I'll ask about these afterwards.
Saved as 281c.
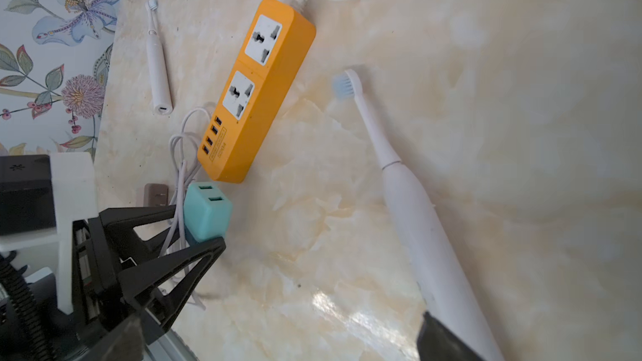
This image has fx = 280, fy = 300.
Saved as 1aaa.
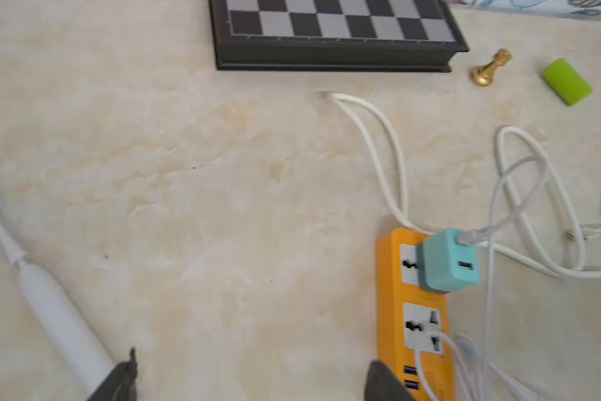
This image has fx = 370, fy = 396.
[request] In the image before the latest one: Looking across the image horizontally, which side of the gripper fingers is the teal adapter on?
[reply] left
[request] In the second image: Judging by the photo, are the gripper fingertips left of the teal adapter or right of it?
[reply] left
